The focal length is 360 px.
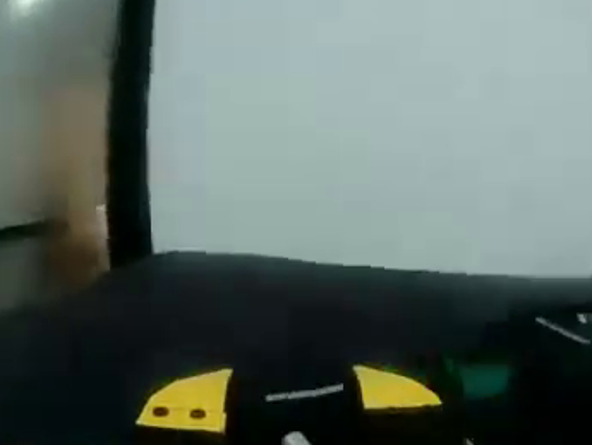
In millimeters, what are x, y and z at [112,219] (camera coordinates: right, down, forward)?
(-309, -4, 557)

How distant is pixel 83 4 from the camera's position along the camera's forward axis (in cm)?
41.3

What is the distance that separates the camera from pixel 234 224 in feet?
1.82

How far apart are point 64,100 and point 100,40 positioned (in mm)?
127

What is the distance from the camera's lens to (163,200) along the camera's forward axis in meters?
0.58

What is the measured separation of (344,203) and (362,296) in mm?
176

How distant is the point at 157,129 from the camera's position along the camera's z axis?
1.847 feet

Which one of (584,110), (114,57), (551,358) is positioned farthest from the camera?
(114,57)

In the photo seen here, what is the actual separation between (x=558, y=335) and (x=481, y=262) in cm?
29.0

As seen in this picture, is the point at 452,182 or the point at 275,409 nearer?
the point at 275,409

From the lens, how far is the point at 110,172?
54.4 centimetres

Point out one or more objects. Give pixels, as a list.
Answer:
- dark table (81, 349)

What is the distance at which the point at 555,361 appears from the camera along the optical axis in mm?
172

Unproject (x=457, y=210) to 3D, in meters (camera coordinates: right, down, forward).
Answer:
(0.227, -0.016, 0.476)

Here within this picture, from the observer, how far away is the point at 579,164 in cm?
41.7

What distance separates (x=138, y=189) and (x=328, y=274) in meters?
0.35

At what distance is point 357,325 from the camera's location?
0.29 meters

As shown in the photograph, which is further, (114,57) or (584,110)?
(114,57)
